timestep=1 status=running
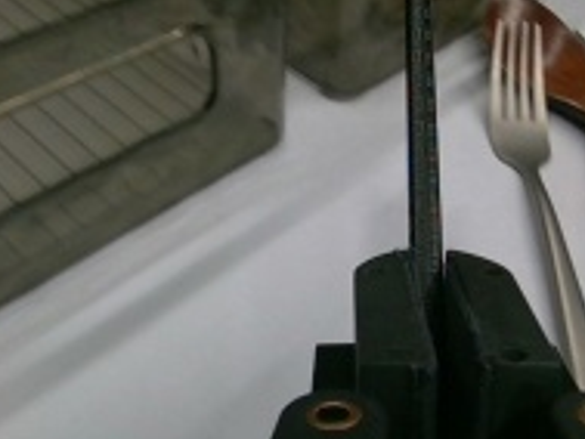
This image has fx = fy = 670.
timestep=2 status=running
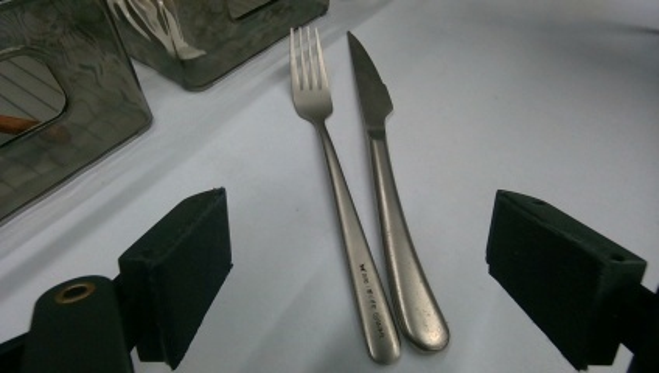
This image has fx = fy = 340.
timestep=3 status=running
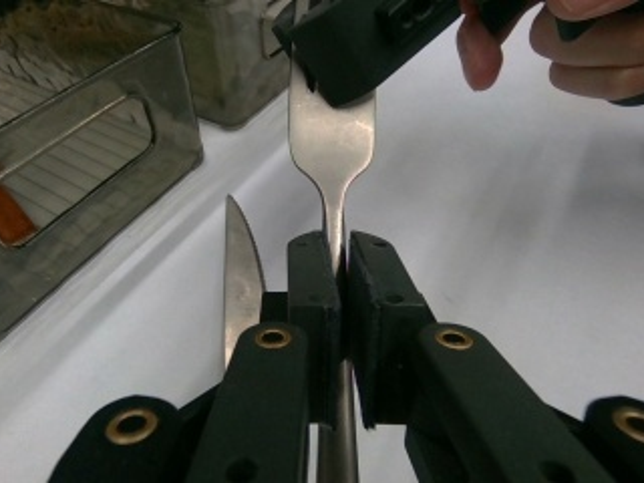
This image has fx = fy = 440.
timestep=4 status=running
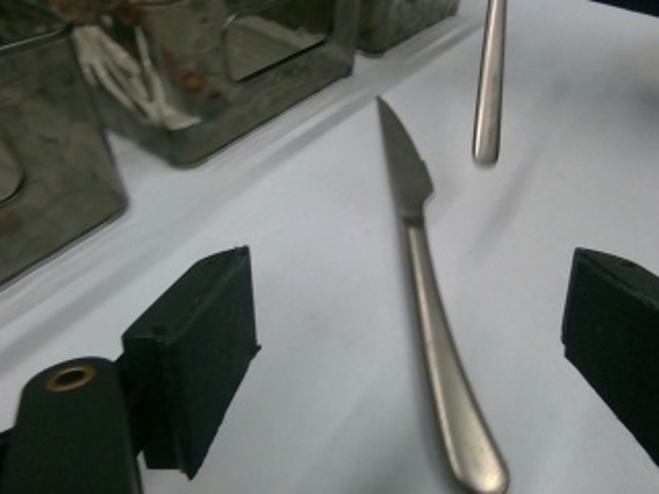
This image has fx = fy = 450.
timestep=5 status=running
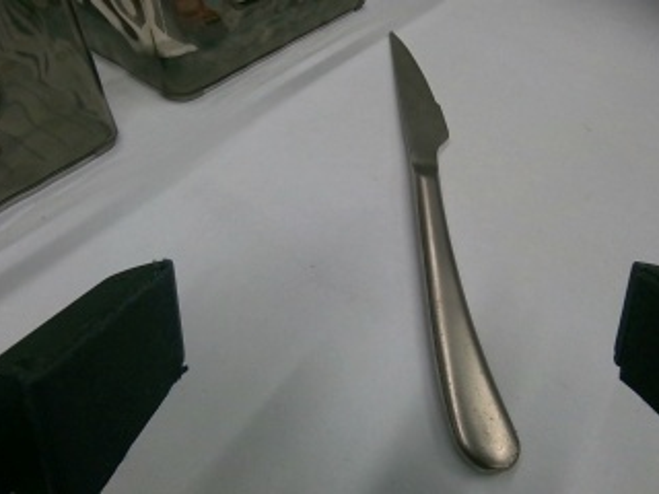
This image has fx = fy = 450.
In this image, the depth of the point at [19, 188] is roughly 16 cm.
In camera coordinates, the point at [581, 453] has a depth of 12 cm.
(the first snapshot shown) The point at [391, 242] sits 22 cm from the camera.
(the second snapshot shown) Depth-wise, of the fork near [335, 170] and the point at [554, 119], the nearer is the fork near [335, 170].
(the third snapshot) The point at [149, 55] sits 18 cm from the camera.
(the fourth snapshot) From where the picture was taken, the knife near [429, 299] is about 17 cm away.
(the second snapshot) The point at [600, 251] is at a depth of 7 cm.
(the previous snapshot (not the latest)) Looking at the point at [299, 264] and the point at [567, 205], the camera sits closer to the point at [299, 264].
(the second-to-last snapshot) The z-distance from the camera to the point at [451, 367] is 15 cm.
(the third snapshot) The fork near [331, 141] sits 11 cm from the camera.
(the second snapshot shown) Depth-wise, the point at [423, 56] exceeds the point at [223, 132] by 7 cm.
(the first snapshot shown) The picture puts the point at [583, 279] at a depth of 21 cm.
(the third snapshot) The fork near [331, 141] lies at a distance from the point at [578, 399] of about 14 cm.
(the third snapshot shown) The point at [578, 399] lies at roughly 17 cm from the camera.
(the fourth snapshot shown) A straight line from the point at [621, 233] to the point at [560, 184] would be 4 cm long.
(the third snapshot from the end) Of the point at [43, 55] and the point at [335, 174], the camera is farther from the point at [43, 55].
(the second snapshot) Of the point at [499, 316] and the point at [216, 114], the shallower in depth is the point at [499, 316].
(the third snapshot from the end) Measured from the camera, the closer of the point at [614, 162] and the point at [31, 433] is the point at [31, 433].
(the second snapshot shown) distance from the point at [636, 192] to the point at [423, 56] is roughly 16 cm
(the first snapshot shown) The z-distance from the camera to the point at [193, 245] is 22 cm.
